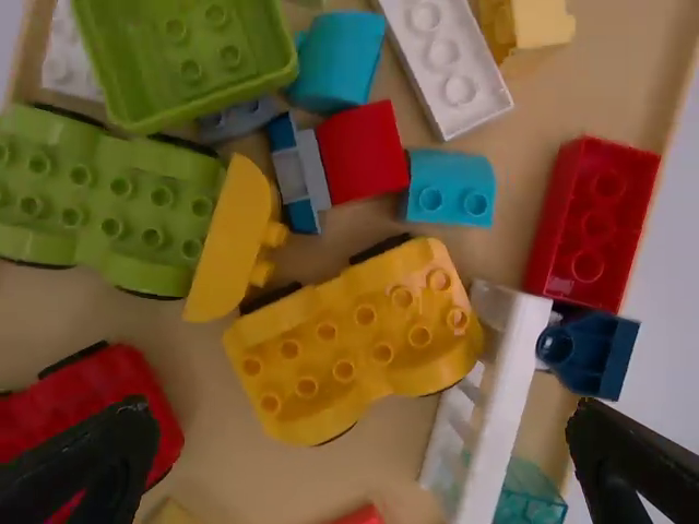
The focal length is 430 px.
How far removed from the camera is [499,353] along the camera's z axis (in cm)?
15.1

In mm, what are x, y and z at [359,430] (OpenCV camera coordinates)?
(0, 75, 193)

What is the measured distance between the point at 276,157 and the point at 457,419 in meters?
0.132

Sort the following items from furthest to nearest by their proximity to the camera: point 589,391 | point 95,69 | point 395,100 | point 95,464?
point 395,100 → point 589,391 → point 95,69 → point 95,464

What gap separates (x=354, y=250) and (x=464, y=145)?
6.6 cm

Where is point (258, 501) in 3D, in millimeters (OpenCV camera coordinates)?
(-46, 108, 195)

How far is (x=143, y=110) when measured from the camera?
0.497 ft

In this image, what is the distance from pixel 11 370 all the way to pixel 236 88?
164mm

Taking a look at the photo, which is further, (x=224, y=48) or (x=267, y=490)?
(x=267, y=490)

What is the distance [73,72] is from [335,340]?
0.151m

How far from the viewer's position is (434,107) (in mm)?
173

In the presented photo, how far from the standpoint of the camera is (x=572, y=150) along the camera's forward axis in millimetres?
170

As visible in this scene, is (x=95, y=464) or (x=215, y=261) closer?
(x=95, y=464)

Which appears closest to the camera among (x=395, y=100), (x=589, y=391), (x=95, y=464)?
(x=95, y=464)

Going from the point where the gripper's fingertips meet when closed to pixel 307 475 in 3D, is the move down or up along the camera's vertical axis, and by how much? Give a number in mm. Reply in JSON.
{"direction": "down", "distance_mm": 61}

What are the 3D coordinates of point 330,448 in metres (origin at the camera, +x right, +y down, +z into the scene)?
(-0.013, 0.083, 0.193)

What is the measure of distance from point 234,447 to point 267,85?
0.154 metres

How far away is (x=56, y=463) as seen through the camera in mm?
65

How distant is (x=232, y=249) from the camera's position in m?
0.155

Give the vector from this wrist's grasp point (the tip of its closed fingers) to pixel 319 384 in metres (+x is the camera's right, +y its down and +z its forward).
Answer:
(-0.016, 0.012, 0.073)

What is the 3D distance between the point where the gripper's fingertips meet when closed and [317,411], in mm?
72

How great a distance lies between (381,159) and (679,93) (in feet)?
0.451

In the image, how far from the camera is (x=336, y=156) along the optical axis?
165 mm

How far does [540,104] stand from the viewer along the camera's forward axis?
18.4 cm

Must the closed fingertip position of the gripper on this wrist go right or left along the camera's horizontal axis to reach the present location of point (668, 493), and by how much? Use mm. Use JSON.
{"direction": "right", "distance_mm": 48}

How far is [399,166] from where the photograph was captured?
15.6cm
